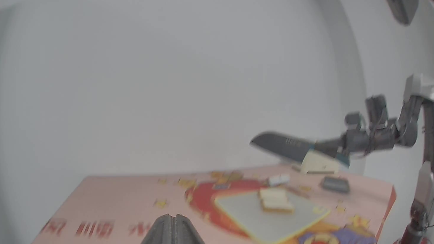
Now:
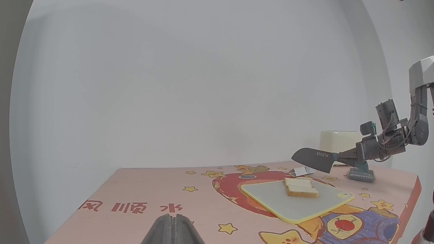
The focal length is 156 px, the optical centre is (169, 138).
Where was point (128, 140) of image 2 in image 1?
[97, 145]
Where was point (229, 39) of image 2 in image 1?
[209, 41]
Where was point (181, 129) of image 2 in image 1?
[154, 134]
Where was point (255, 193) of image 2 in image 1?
[229, 208]
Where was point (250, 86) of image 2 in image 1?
[228, 90]
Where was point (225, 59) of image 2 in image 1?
[203, 62]
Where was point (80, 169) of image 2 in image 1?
[46, 175]
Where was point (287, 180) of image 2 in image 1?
[262, 192]
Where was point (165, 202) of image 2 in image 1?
[134, 220]
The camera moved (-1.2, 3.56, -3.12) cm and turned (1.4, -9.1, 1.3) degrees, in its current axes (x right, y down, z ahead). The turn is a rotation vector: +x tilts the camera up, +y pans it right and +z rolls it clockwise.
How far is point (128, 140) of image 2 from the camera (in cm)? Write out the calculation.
Match in image 1: (97, 145)
Lens distortion: too large to triangulate
Estimated depth ~ 60.3 cm
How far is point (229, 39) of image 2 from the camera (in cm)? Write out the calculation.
Match in image 1: (209, 41)
Lens distortion: too large to triangulate
Estimated depth ~ 62.2 cm
